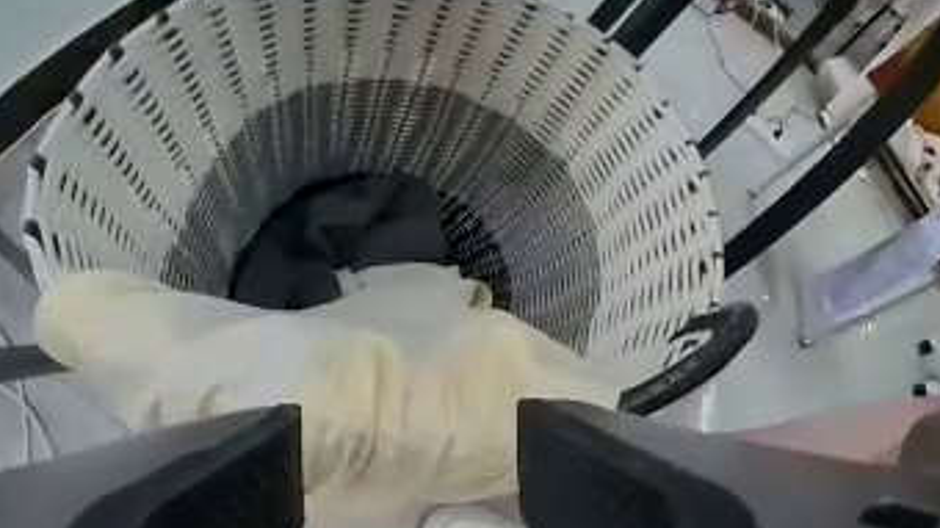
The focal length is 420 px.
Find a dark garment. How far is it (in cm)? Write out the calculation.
Location: (344, 225)
Opposite edges: (315, 185), (343, 269)
Apparent size = sqrt((343 - 315)^2 + (269 - 185)^2) = 89 px
Actual size: about 11.2 cm
Distance = focal length * actual size / apparent size = 420 * 11.2 / 89 = 52.9 cm
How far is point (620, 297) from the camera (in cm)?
34.3
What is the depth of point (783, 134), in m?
1.256
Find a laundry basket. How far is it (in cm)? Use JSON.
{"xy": [299, 73], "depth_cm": 36.8}
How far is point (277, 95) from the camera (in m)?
0.368
